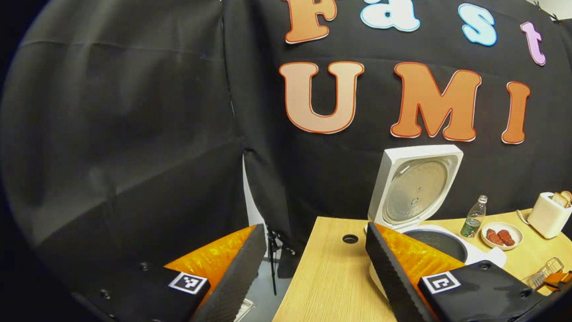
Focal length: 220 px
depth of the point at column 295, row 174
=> 100.4 centimetres
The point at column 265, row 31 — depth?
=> 76.0 centimetres
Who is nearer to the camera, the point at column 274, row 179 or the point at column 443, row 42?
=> the point at column 443, row 42
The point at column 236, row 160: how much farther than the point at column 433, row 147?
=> 55.2 centimetres
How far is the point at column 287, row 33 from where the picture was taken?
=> 71.9 centimetres
